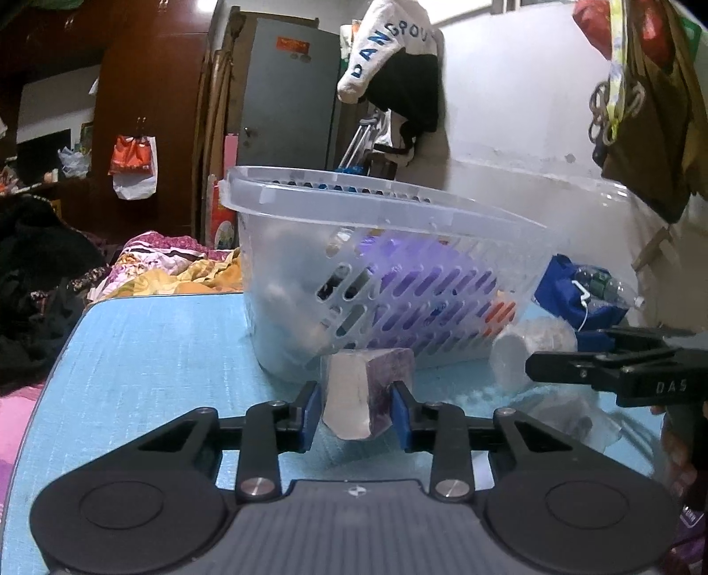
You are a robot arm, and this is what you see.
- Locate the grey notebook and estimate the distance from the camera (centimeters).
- Not found
- How far away from the viewer does the blue worktop at pixel <155, 354> sit?
- ~21.3 cm
